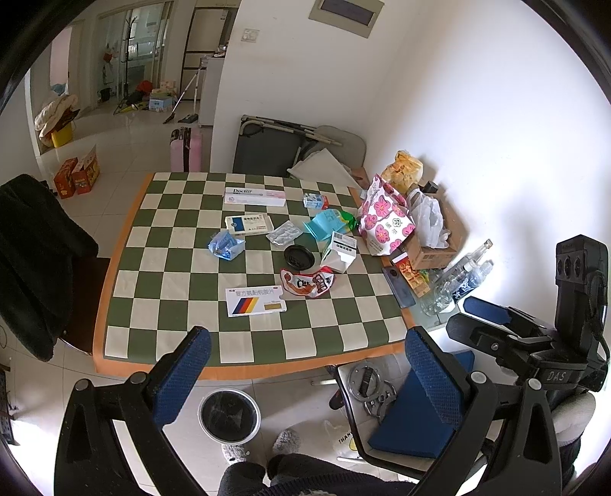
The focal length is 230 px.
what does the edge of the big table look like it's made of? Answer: Wood, by the look of it
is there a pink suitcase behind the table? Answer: Yes, a pink suitcase is standing behind the table.
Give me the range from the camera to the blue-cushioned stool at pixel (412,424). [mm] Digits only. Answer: 608
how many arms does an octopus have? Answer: An octopus has eight arms.
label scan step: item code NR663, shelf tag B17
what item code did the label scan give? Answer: The label scan gave item code NR663.
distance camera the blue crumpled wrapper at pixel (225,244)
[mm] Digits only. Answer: 625
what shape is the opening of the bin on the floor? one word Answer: Round
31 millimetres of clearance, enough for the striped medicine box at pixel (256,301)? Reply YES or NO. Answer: NO
